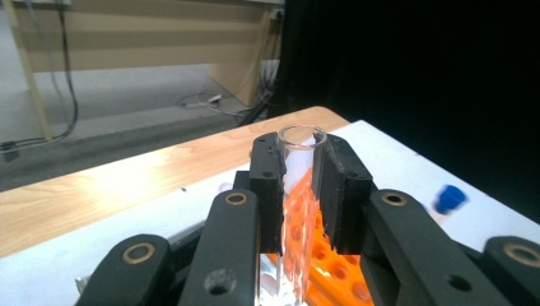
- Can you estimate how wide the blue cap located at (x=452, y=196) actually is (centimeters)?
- The blue cap located at (x=452, y=196): about 1.6 cm.
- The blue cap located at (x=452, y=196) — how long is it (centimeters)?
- 2.2 cm.
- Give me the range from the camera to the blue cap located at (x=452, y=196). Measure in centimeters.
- Estimated at 20.0 cm.
